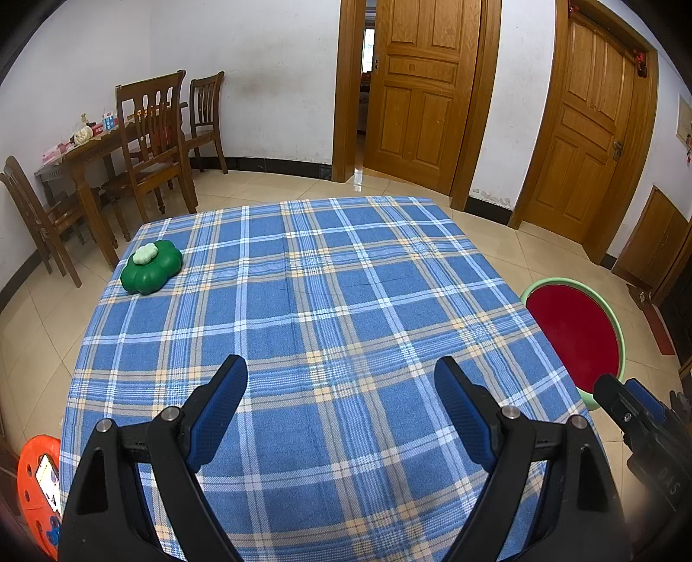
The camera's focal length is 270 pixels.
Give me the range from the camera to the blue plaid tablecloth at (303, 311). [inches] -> 10.6 inches.
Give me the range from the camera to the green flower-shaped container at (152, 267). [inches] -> 10.6 inches.
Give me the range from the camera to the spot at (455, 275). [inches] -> 12.6 inches.
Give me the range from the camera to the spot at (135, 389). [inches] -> 7.3 inches.
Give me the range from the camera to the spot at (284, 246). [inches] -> 13.7 inches.
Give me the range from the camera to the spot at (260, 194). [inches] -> 67.1 inches.
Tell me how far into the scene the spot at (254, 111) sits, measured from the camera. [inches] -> 64.6 inches.
